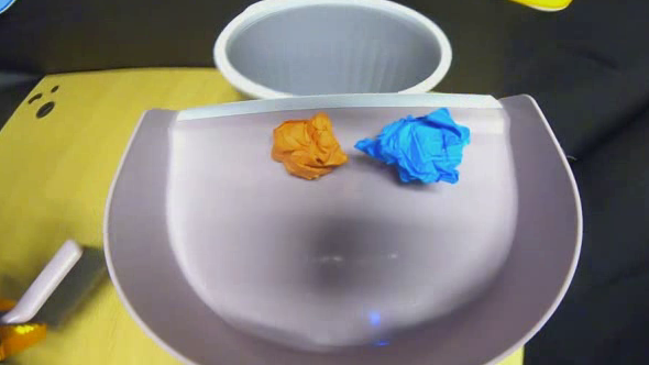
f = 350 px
1. What's the actual width across the orange paper ball located at <308, 145>?
0.032 m wide.
2. Can you estimate how far the orange paper ball located at <308, 145> is from the dustpan located at <347, 252>?
Roughly 0.062 m.
3. Checking: how far is the white ribbed garbage bin located at <332, 48> from the blue paper ball located at <419, 143>?
0.343 m or so.
4. From where this photo was taken, how far away is the blue paper ball located at <419, 143>?
Looks like 0.156 m.
